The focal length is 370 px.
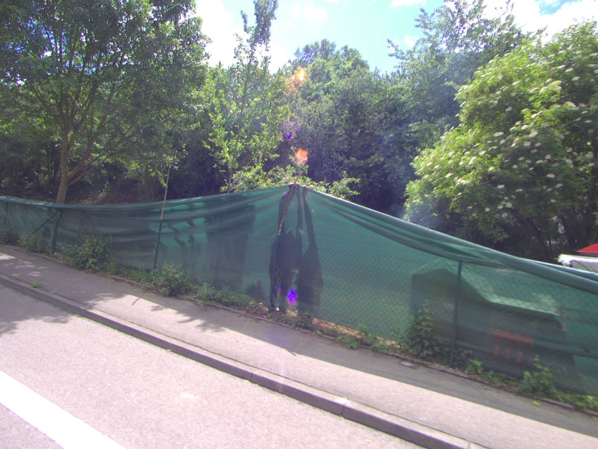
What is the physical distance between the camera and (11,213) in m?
10.3

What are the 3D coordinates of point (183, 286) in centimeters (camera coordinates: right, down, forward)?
(-212, 109, 665)

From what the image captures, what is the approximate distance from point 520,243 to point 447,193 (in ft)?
21.3

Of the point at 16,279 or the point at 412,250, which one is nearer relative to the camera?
the point at 412,250

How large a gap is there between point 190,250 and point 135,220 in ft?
5.47

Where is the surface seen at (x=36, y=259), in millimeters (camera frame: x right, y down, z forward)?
(-6405, 828, 8670)

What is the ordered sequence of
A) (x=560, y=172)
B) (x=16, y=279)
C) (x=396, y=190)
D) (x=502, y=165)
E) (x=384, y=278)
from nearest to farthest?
(x=384, y=278) → (x=16, y=279) → (x=560, y=172) → (x=502, y=165) → (x=396, y=190)

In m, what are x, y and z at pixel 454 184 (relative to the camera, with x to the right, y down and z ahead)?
(3.62, -0.90, 8.85)

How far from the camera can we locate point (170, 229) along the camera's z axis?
7.29m

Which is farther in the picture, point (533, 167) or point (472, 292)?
point (533, 167)

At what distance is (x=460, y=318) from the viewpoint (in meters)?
4.63

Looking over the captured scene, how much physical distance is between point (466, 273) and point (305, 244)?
7.55 feet

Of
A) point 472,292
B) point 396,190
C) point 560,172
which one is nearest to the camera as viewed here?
point 472,292

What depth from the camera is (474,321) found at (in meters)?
4.65

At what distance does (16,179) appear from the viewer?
84.8 ft

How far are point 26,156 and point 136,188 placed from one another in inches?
329

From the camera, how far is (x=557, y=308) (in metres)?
4.28

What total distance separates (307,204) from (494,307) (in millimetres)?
2846

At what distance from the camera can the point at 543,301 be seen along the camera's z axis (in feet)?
14.3

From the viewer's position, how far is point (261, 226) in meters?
6.35

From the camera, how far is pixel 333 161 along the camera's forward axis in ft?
62.7

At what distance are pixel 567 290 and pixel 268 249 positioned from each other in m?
3.99

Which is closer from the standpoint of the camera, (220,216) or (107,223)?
(220,216)
